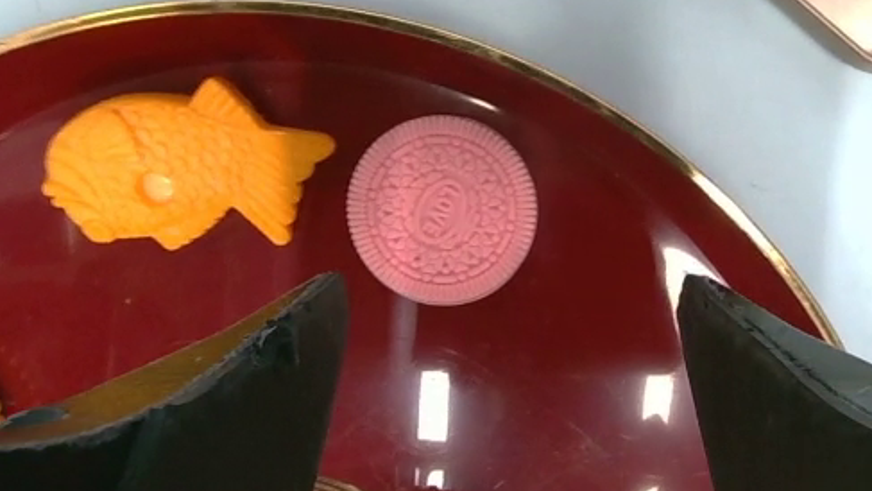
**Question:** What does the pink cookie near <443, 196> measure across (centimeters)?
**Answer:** Around 4.4 cm

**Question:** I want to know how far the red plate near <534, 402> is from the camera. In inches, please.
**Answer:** Around 7.0 in

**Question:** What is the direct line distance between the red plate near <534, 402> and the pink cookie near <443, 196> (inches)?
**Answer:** Around 2.3 in

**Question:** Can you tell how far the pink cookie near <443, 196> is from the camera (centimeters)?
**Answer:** Around 16.4 cm

